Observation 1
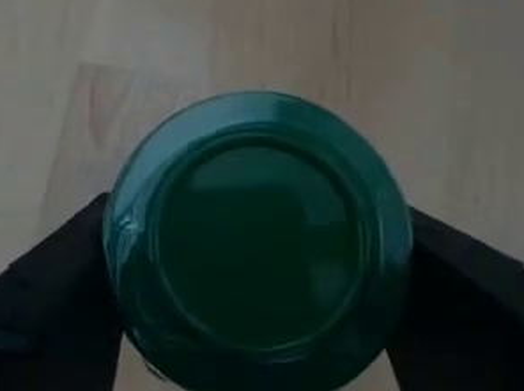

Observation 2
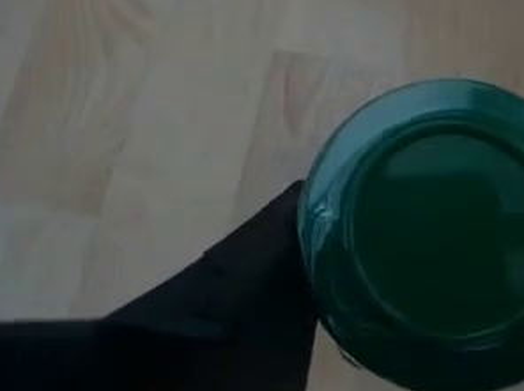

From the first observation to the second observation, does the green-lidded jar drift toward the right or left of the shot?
Right.
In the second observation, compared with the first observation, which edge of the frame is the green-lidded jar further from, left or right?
Left.
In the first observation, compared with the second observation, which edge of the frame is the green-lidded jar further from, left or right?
Right.
